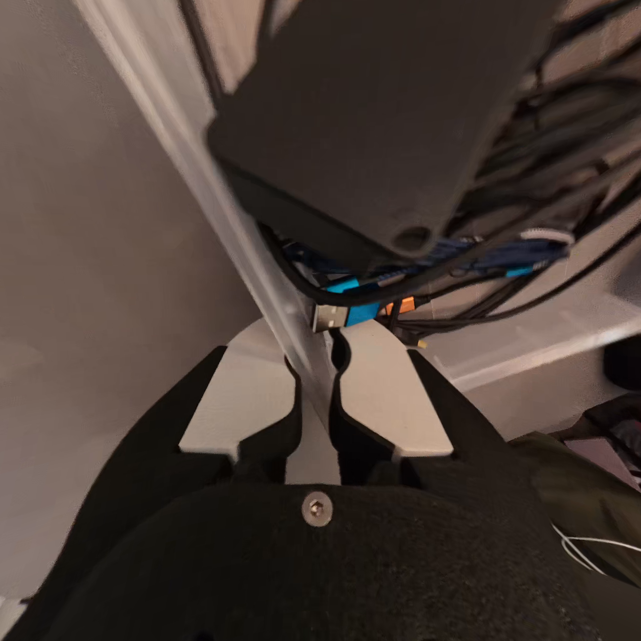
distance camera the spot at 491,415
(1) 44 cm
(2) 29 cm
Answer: (2) 29 cm
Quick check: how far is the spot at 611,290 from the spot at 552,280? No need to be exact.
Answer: 6 cm.
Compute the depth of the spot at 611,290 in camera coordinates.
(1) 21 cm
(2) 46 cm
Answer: (1) 21 cm
